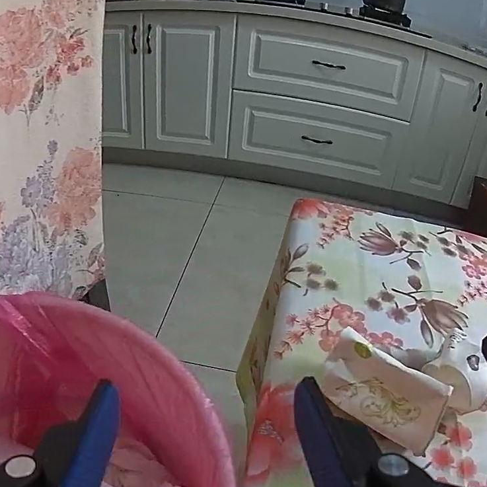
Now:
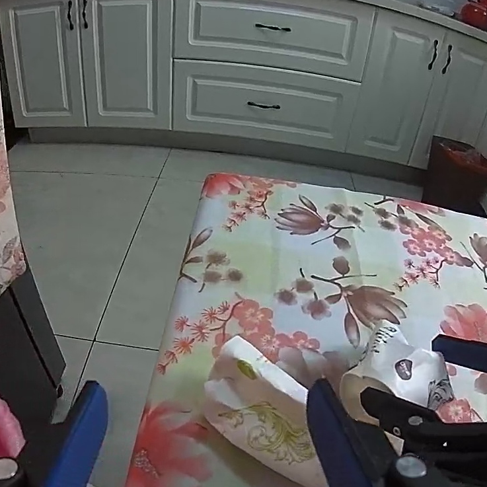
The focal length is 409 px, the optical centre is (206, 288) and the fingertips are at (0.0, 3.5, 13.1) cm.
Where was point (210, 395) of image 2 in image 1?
[330, 372]
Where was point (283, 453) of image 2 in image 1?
[389, 418]
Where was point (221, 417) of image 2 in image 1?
[337, 391]
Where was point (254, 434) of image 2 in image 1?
[366, 403]
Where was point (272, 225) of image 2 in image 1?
[356, 246]
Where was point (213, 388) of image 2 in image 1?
[331, 366]
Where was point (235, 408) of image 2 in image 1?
[351, 382]
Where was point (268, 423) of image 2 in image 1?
[377, 394]
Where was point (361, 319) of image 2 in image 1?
[433, 326]
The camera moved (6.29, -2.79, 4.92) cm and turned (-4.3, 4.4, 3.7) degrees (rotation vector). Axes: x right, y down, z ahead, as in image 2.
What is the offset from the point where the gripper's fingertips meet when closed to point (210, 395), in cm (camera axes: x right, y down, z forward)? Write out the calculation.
In image 1: (330, 372)
Lens distortion: too large to triangulate
Estimated depth ≈ 22.3 cm
Right of the camera ≈ 0.2 cm
Down from the camera ≈ 6.0 cm
Offset = (right, down, depth) - fingertips = (0.2, 6.0, 22.3) - (0.0, 3.5, 13.1) = (0.2, 2.5, 9.2) cm
Between the fingers? no
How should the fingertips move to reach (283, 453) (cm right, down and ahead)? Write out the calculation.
In image 1: (389, 418)
Lens distortion: large, but it mostly cancels out here
Corrected for the turn = (389, 418) rotated by (4.3, -4.4, -3.7) degrees = (356, 371)
Parallax in y = 371 - 453 = -82 px
Pixels from centre = 371 - 288 = 83 px
Depth = (focal length · move down - pixels from centre · move ahead) / parallax = (409 · (-2.79) - 83 · 4.92) / (-82) = (-1141.11 - 408.36) / (-82) = -1549.47 / (-82) = 18.9 cm
Right of the camera ≈ 3.8 cm
Down from the camera ≈ 8.2 cm
Offset = (right, down, depth) - fingertips = (3.8, 8.2, 18.9) - (0.0, 3.5, 13.1) = (3.8, 4.7, 5.8) cm
Between the fingers? no
